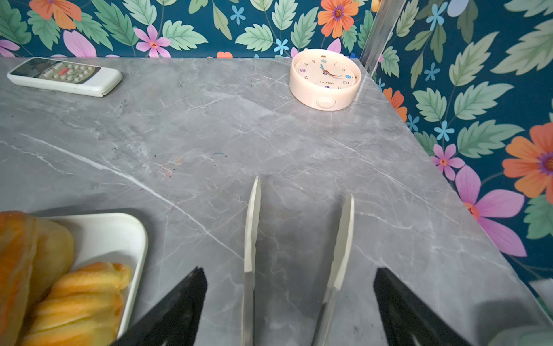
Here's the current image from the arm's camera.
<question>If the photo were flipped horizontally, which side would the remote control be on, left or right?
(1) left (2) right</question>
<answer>2</answer>
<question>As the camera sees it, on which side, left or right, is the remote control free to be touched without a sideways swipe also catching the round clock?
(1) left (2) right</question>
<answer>1</answer>
